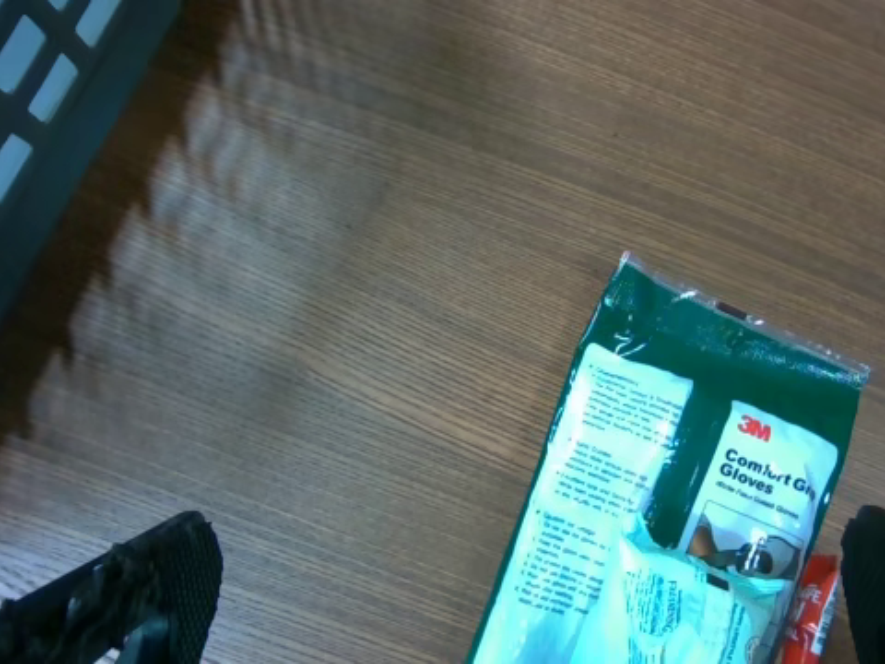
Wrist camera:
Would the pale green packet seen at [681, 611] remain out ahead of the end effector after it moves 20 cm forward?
no
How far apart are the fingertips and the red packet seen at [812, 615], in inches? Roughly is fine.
8
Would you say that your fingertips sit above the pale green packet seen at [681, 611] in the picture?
yes
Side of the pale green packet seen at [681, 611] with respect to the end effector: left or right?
right
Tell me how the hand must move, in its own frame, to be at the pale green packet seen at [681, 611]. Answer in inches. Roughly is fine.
right by 2, down by 5 and forward by 3
